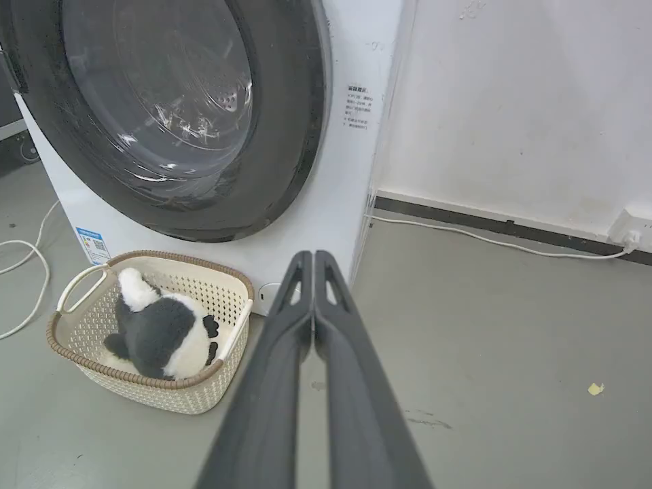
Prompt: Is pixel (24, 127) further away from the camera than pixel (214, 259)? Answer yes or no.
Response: Yes.

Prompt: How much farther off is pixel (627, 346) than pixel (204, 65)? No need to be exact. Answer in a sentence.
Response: The depth gap between pixel (204, 65) and the farther pixel (627, 346) is 30 centimeters.

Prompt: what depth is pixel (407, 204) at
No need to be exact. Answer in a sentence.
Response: Seen from the camera, pixel (407, 204) lies at a depth of 102 centimeters.

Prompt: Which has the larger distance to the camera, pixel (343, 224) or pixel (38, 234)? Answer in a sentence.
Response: Between pixel (343, 224) and pixel (38, 234), the greater distance from the camera belongs to pixel (38, 234).

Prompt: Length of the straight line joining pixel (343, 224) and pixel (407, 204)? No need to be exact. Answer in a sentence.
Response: Pixel (343, 224) and pixel (407, 204) sit about 59 centimeters from each other.

